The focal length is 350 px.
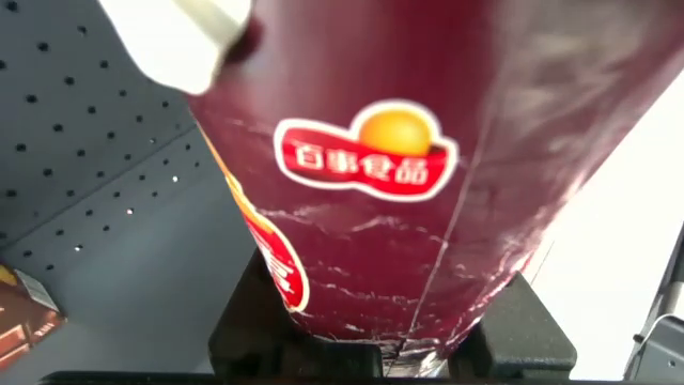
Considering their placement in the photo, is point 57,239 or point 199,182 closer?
point 57,239

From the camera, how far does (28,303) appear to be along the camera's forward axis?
0.797 feet

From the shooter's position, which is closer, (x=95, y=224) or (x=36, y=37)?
(x=36, y=37)

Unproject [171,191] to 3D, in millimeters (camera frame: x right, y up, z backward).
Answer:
(-169, 5, -339)

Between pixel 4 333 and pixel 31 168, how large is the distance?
11.3 cm

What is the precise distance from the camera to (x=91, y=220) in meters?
0.29

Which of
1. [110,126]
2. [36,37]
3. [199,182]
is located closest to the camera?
[36,37]

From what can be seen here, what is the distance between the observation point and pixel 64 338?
276 millimetres

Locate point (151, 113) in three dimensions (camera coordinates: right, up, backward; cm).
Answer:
(-16.0, 6.9, -28.7)

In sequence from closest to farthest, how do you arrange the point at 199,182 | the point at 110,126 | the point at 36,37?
the point at 36,37, the point at 110,126, the point at 199,182

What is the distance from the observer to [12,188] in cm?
23.5

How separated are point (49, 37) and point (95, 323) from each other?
22.0cm

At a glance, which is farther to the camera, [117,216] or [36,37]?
[117,216]

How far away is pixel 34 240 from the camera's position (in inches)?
10.19

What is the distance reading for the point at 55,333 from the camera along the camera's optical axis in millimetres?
270

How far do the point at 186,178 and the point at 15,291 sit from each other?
0.505 feet

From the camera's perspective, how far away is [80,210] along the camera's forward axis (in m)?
0.28

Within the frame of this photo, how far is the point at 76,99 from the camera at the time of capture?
0.785 feet

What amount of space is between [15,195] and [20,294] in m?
0.07

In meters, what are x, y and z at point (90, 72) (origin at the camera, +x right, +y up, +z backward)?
(-0.176, 0.086, -0.238)

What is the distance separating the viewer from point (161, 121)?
0.976ft

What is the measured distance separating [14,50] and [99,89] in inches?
1.94

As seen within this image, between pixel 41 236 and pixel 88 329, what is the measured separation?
0.09 metres
